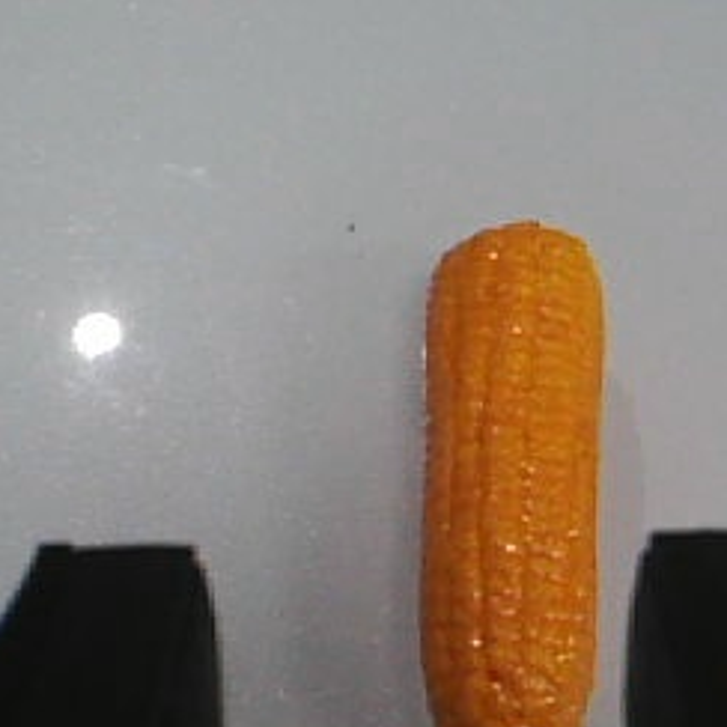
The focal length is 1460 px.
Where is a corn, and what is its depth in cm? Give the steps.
Pixel: (510, 478)
Opposite edges: (425, 513), (595, 517)
Size in the image = sqrt((595 - 425)^2 + (517 - 513)^2) = 170 px
True size ≈ 3.7 cm
Distance = focal length * true size / size in the image = 1460 * 3.7 / 170 = 31.8 cm
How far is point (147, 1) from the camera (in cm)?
45.5
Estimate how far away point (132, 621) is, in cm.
10.2
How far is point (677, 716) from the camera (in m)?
0.100
